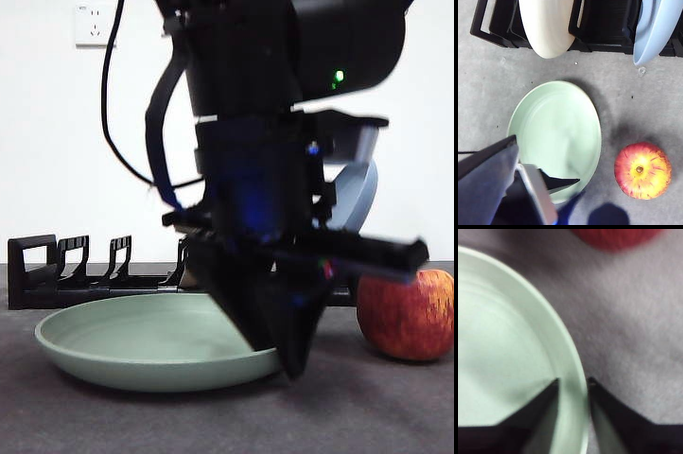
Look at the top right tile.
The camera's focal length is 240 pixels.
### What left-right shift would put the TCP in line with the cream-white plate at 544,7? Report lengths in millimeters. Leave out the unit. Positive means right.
-68

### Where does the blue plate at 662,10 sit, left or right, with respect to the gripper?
right

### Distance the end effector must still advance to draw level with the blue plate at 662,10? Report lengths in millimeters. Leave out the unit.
108

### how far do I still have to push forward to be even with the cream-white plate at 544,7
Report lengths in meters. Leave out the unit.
0.178

